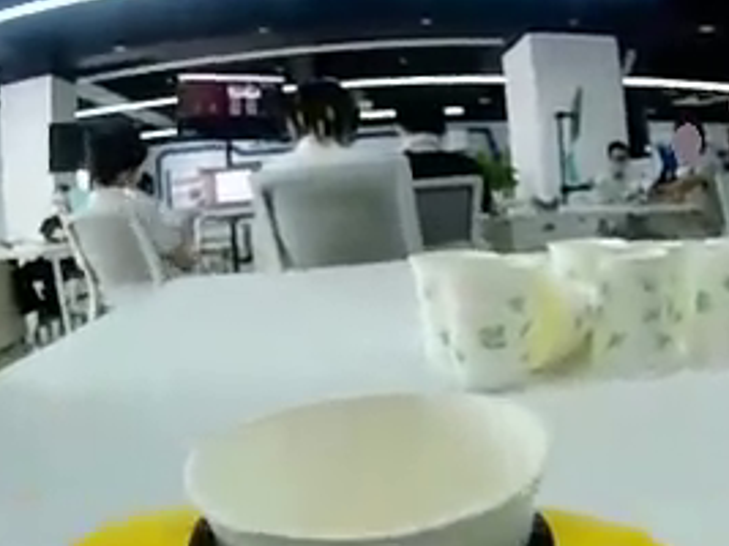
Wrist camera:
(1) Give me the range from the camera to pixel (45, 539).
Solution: about 8.4in
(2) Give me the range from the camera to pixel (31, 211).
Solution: about 199.0in
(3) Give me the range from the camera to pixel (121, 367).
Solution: about 19.3in
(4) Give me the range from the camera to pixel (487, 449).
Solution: about 4.7in
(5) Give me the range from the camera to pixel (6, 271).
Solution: about 143.4in
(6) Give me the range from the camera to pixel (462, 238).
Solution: about 94.0in
